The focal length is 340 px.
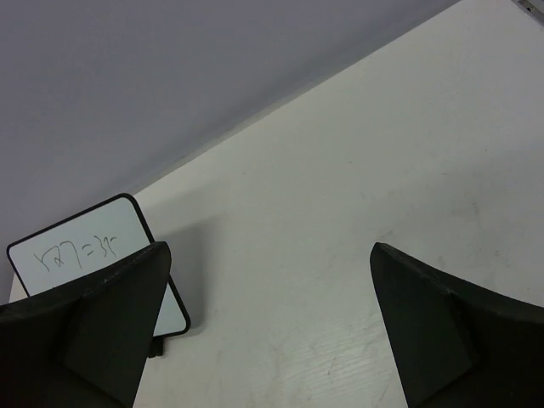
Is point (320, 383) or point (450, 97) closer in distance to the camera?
point (320, 383)

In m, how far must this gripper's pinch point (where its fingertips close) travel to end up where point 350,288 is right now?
0.278

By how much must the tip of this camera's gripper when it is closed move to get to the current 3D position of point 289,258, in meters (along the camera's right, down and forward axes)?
(0.029, 0.056, 0.301)

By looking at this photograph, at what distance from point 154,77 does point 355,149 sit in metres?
0.333

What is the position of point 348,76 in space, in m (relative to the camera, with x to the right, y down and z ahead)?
(0.124, -0.199, 0.523)

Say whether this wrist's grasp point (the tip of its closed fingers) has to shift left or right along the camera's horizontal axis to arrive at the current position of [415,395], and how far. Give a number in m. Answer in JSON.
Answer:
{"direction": "right", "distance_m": 0.048}

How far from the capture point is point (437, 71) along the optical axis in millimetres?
449

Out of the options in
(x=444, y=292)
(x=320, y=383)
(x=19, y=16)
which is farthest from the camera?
(x=19, y=16)

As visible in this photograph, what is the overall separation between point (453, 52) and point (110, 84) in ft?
1.652

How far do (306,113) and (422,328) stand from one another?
0.474 m

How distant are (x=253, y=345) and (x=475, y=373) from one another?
1.280ft

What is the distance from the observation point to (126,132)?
0.609m

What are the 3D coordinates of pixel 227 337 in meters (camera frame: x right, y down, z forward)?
(-0.058, 0.183, 0.451)

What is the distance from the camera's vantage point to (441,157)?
1.317 ft

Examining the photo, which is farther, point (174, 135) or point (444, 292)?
point (174, 135)

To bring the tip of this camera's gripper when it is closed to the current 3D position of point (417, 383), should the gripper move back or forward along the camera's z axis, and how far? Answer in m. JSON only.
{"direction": "back", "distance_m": 0.048}

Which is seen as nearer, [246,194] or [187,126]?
[246,194]

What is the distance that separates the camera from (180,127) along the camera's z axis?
2.066 feet

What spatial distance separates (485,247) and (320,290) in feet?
0.612

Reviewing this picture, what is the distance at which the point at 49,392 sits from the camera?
7.2 cm

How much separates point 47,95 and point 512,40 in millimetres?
655

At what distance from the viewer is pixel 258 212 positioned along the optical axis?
50.6 cm

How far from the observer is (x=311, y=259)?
0.434 meters

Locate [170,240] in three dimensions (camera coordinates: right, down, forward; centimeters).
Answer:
(-17.3, 6.6, 57.9)

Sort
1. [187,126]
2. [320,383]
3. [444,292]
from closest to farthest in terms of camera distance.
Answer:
1. [444,292]
2. [320,383]
3. [187,126]

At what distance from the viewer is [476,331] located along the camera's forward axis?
0.072m

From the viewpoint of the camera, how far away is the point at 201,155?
0.629 m
